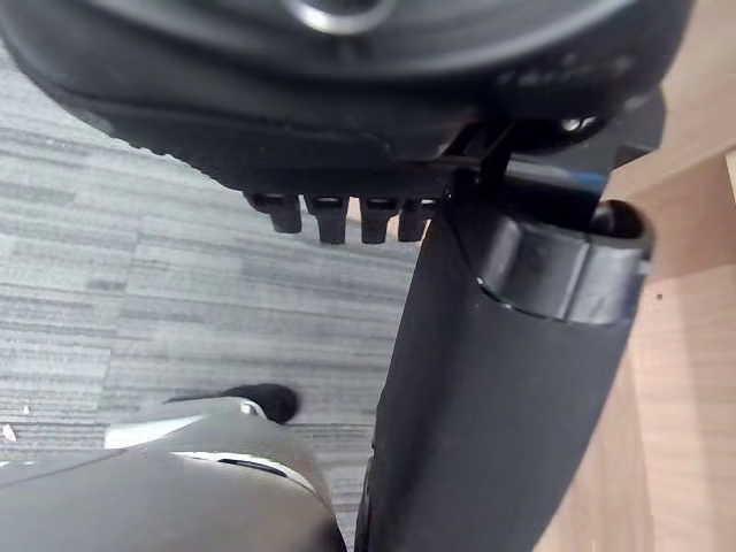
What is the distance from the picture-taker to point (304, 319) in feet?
1.995

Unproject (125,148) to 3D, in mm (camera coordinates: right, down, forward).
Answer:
(-429, -246, 579)

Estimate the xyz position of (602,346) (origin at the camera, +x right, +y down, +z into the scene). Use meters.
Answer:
(0.027, 0.006, 0.041)

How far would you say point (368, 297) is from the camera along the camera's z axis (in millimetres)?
656

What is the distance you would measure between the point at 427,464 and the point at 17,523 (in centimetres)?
8.0

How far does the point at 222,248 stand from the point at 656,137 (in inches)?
24.46

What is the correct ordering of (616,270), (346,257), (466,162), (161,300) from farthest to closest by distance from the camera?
1. (346,257)
2. (161,300)
3. (466,162)
4. (616,270)

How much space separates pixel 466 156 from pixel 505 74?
3.0 centimetres

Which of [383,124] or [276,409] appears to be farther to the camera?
[276,409]

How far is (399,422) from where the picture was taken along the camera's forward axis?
0.059 m

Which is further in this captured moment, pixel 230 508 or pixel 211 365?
pixel 211 365

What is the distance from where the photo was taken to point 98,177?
55.6cm

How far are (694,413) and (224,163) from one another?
0.847 metres

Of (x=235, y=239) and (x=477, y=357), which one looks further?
(x=235, y=239)

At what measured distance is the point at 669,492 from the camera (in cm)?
63.5

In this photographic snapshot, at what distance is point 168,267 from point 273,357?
222 mm

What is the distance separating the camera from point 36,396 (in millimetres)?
470

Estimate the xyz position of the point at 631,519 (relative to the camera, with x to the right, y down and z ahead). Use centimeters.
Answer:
(48.7, 43.4, 65.6)

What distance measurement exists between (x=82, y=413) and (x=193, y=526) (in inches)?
22.74

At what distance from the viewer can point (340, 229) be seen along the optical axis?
0.510 ft

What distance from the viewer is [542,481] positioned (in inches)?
1.98

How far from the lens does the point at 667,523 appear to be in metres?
0.631

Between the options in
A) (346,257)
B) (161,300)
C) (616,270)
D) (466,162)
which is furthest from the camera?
(346,257)
